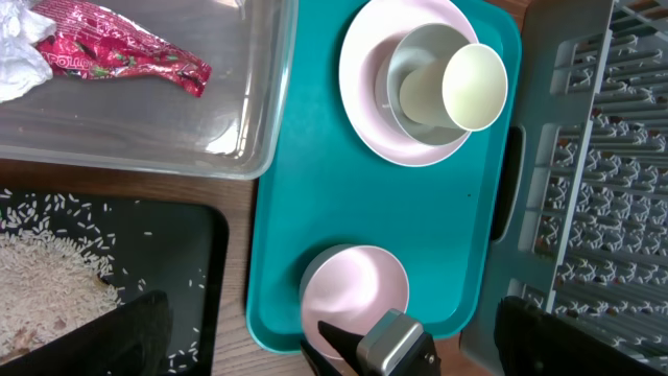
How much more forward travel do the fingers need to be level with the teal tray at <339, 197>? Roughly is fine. 26 cm
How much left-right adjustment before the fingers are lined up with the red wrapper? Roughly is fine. left by 17 cm
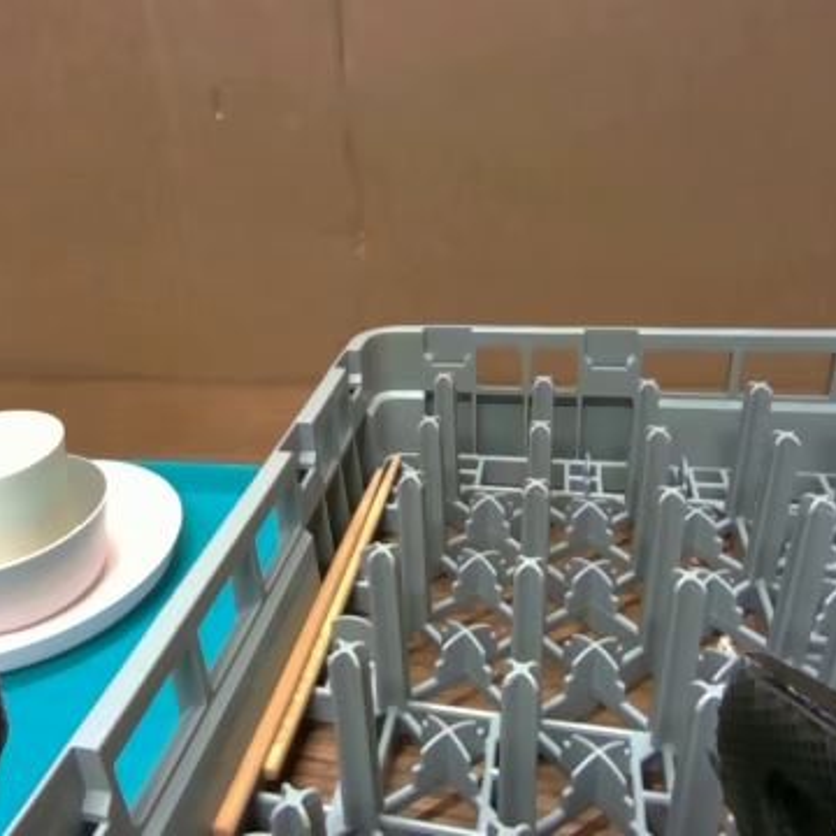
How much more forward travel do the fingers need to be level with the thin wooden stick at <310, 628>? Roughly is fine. 19 cm
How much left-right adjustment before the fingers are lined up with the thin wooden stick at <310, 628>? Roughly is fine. left by 2 cm
